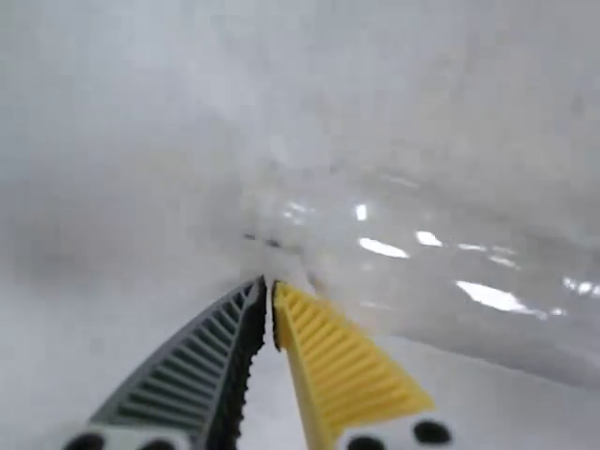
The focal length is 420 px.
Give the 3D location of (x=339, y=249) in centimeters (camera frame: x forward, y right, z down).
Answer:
(12.7, 1.2, 0.7)

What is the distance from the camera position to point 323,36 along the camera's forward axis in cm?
10.2

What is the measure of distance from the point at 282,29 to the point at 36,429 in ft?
0.514

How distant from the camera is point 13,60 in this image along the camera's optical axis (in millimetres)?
104

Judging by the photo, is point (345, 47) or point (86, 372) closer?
point (345, 47)

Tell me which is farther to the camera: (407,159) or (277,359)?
(277,359)

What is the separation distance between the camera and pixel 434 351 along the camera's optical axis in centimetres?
14.3

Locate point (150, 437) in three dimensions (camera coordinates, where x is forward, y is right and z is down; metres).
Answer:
(0.072, -0.026, 0.036)

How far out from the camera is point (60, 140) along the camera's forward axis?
0.365 feet

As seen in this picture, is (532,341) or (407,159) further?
(532,341)

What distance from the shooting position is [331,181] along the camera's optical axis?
11.8cm

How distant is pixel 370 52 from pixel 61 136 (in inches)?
3.24

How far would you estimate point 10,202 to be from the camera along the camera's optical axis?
118 mm

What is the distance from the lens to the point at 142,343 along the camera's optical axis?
5.37 inches

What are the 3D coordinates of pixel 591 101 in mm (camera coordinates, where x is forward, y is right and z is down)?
(109, 75, -32)

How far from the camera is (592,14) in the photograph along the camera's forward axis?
0.331 ft

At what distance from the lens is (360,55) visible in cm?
10.4

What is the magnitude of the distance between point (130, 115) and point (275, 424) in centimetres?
11.2

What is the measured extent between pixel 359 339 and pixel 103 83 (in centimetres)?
9.0

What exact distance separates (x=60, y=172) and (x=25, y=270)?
0.034 meters
